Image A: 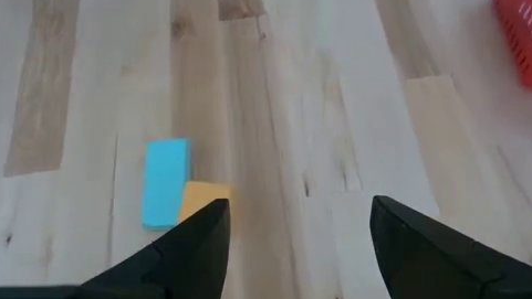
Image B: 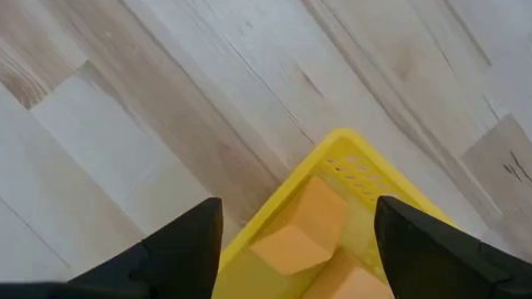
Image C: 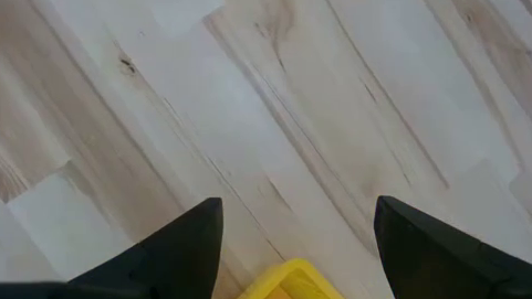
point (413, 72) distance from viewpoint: 23.7 centimeters
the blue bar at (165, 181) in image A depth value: 23.8 centimeters
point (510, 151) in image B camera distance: 22.5 centimeters
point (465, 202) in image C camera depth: 23.5 centimeters
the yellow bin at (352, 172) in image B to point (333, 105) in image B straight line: 4.5 centimeters
